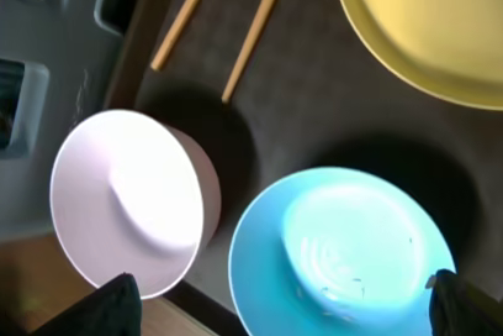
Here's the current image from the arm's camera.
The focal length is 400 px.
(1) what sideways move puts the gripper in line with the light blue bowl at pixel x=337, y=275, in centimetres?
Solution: Roughly 3.7 centimetres to the right.
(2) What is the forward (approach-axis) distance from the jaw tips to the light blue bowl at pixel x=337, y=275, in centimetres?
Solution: Around 12.7 centimetres forward.
